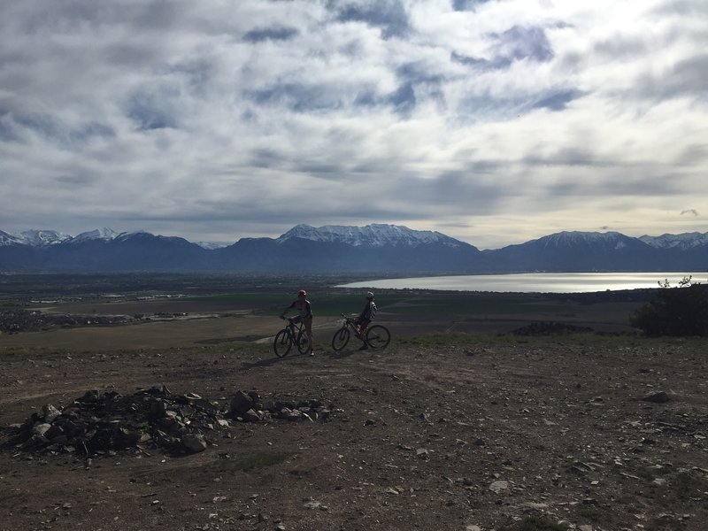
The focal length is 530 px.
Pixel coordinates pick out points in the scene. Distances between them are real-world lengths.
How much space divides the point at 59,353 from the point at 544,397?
63.8 feet

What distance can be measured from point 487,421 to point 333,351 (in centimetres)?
1099

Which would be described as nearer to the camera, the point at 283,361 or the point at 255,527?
the point at 255,527

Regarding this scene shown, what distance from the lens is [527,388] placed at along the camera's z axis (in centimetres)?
1432

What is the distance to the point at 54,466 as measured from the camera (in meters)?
8.93

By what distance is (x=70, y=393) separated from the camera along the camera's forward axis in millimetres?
13656

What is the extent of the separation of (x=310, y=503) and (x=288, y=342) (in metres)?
13.2

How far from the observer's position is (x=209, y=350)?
23.5m

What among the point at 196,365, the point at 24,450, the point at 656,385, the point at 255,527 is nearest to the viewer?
the point at 255,527

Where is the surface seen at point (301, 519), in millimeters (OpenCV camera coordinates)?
(-687, 3318, 6957)

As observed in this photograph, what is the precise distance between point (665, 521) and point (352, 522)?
3.96 meters

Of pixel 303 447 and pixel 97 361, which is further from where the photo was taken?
pixel 97 361

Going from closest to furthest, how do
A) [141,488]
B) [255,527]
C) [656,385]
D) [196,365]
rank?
[255,527]
[141,488]
[656,385]
[196,365]

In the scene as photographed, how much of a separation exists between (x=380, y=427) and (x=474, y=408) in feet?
8.46

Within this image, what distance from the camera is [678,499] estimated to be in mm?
7387

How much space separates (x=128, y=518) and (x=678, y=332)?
1438 inches

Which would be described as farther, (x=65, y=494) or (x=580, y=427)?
(x=580, y=427)

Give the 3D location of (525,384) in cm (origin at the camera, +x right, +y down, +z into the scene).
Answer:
(473, 329, 1474)

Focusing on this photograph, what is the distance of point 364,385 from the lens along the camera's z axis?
569 inches

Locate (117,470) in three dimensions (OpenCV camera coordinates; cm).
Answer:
(-390, 338, 879)

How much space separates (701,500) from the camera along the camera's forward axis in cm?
733

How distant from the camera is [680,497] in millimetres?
7430

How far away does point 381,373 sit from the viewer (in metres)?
16.2
